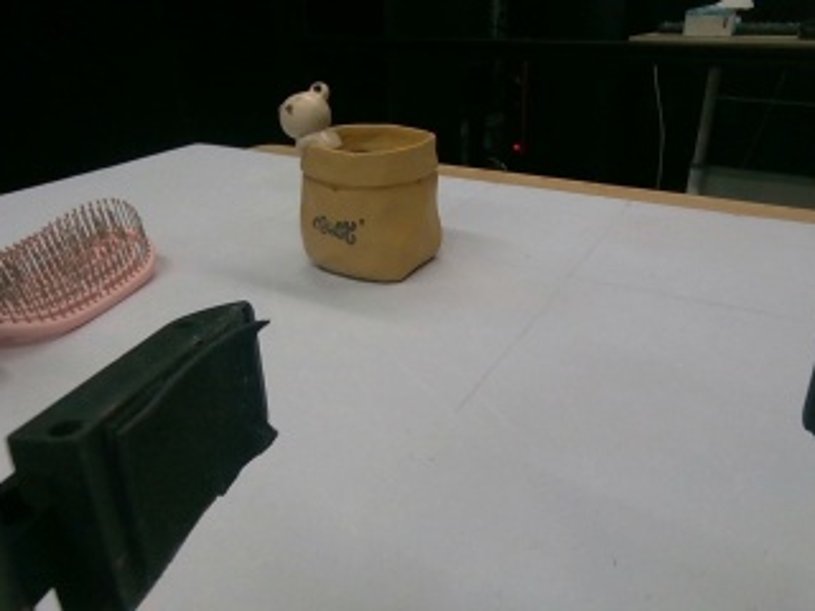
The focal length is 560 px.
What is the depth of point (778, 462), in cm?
19.8
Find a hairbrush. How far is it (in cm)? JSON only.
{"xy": [52, 281], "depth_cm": 30.2}
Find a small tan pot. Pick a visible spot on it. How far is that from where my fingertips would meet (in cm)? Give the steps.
Where the fingertips would meet: at (531, 337), depth: about 11.2 cm
Small tan pot: at (370, 217), depth: about 30.5 cm
Ahead = object depth - fingertip depth = 30.5 - 11.2 = 19.3 cm
Right of the fingertips: about -7.3 cm
Down from the fingertips: about -5.5 cm
Straight-line distance = sqrt(ahead^2 + right^2 + down^2) = sqrt(19.3^2 + (-7.3)^2 + (-5.5)^2) = 21.4 cm
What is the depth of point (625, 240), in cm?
37.7
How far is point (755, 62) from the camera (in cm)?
98.6
